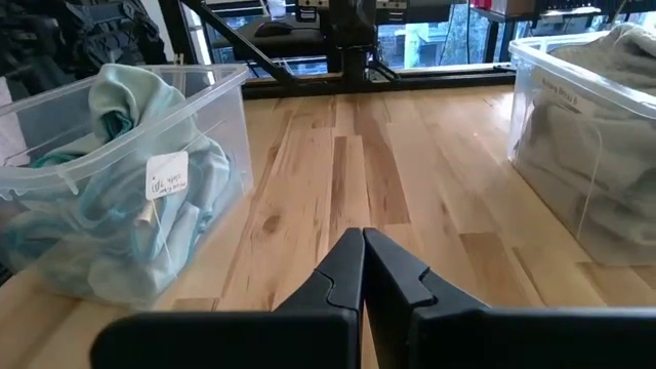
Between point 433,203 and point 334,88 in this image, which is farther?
point 334,88

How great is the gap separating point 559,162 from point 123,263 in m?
0.418

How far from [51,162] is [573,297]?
0.453m

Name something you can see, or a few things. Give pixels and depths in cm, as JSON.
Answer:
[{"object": "teal towels", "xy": [114, 195], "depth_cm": 24.0}, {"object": "beige towels", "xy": [605, 114], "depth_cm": 26.4}]

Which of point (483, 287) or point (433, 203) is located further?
point (433, 203)

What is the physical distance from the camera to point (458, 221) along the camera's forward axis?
0.359 metres

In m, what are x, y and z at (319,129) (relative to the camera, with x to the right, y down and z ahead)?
(-0.025, -0.100, 0.588)

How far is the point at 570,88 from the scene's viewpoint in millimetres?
300

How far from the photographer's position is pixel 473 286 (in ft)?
0.946

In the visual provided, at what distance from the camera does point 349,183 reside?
17.13 inches

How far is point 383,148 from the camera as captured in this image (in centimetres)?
51.5

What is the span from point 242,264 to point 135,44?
0.846 metres

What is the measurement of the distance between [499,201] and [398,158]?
0.152m

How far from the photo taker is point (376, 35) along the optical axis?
0.677 metres

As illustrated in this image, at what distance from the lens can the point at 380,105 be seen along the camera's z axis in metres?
0.673

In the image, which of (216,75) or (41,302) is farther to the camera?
(216,75)

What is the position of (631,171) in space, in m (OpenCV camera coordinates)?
(0.237, -0.011, 0.262)

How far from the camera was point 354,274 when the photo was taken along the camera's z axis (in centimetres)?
7.3
